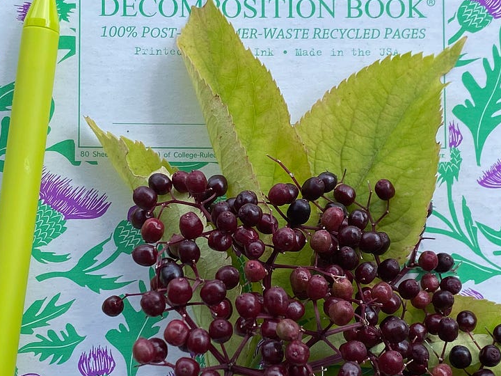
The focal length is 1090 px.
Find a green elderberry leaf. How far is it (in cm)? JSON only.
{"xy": [385, 134], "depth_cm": 27.1}
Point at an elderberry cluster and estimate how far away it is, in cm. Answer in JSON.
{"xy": [314, 352], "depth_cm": 27.1}
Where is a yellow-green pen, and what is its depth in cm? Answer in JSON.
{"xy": [5, 271], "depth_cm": 28.4}
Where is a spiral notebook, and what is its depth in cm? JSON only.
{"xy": [315, 14], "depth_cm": 30.1}
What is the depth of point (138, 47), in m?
0.299
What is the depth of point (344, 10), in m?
0.301
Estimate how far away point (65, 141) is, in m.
0.297
